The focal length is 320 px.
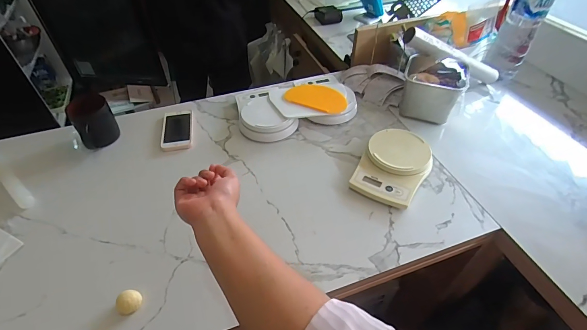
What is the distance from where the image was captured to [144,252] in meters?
0.559

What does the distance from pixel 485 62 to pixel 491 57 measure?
0.021 metres

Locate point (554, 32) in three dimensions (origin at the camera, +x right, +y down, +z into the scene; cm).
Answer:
(75.7, -38.3, 93.9)

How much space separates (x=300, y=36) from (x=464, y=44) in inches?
25.17

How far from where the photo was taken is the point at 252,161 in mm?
711

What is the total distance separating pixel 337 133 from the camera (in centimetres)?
76.5

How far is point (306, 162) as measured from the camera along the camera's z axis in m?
0.706

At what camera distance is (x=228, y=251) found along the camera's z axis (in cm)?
33.6

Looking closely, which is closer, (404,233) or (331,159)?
(404,233)

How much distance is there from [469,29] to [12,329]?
44.58 inches

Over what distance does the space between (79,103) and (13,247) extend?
0.976 feet

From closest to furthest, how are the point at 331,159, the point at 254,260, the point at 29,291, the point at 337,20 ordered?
1. the point at 254,260
2. the point at 29,291
3. the point at 331,159
4. the point at 337,20

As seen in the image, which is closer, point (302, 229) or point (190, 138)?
point (302, 229)

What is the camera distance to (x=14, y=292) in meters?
0.516

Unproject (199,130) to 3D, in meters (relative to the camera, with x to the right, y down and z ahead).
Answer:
(-0.226, -0.083, 0.781)

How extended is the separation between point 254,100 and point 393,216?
42.5 cm

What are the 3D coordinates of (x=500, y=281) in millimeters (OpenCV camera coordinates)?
(477, 269, 747)

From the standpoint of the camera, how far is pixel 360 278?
1.716 feet

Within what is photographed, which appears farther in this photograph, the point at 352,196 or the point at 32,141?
the point at 32,141

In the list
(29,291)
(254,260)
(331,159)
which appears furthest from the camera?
(331,159)

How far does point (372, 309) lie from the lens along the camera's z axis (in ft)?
3.114

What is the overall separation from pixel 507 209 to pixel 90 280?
2.470ft

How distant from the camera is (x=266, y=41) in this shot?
159.3 cm
